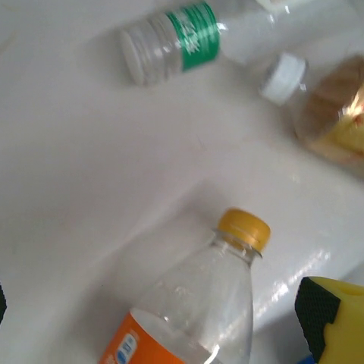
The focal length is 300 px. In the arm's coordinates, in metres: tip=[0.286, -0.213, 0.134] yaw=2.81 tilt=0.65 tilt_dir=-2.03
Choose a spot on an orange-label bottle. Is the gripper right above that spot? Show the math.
Orange-label bottle: pixel (193, 303)
Where the gripper would land: (132, 263)
Offset right in the image ~ 0.031 m
Offset up in the image ~ -0.019 m
Image right, in the arm's axes = (cos(yaw), sin(yaw)) = (cos(2.81), sin(2.81)) = (-0.946, 0.326)
Image up, in the arm's axes = (-sin(yaw), cos(yaw)) = (-0.326, -0.946)
Move = offset right * image right + offset up * image up = 0.031 * (-0.946, 0.326) + (-0.019) * (-0.326, -0.946) = (-0.023, 0.028) m
Goal = tip + move = (0.286, -0.213) + (-0.023, 0.028) = (0.263, -0.185) m
Distance to move = sqrt((-0.023)**2 + 0.028**2) = 0.036 m
Lined up (within 0.02 m)? 0.036 >= 0.02, so no
